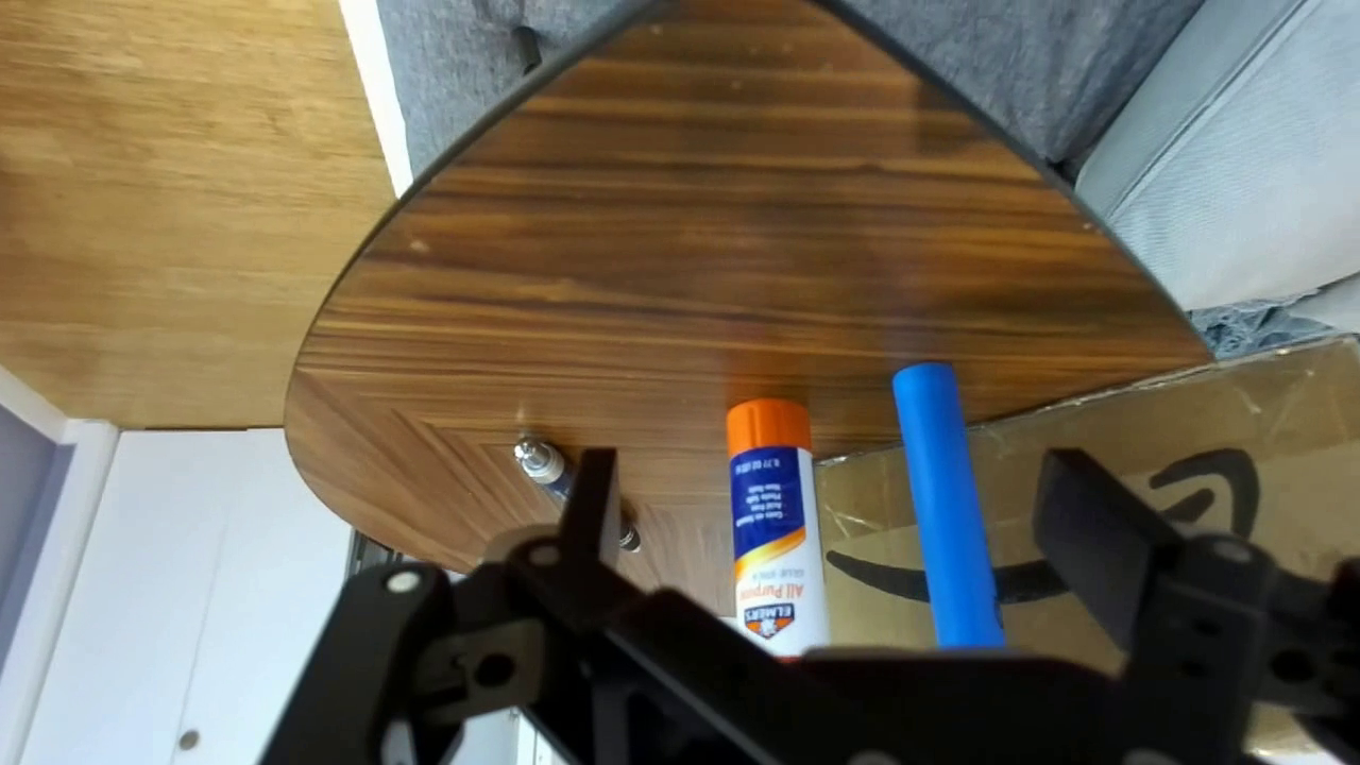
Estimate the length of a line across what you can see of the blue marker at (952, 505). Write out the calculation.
Physical size: about 1.7 cm
Endpoints: (916, 513), (977, 501)
Size in pixels = sqrt((977 - 916)^2 + (513 - 501)^2) = 62 px
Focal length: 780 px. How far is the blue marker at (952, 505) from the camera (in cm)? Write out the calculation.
Distance from the camera = focal length * physical size / size in pixels = 780 * 1.7 / 62 = 21.4 cm
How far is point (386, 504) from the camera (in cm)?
33.5
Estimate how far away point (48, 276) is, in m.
1.732
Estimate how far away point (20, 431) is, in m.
2.357
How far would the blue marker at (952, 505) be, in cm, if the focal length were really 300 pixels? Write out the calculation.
Distance from the camera = focal length * physical size / size in pixels = 300 * 1.7 / 62 = 8.2 cm
